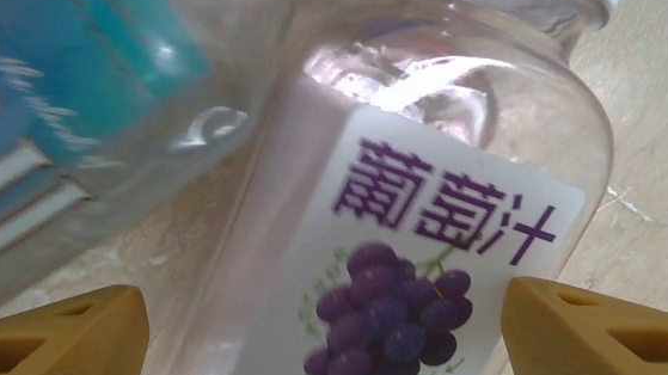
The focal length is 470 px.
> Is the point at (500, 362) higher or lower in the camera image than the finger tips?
lower
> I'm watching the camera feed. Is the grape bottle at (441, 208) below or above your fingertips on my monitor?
above
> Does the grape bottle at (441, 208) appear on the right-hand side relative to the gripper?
yep
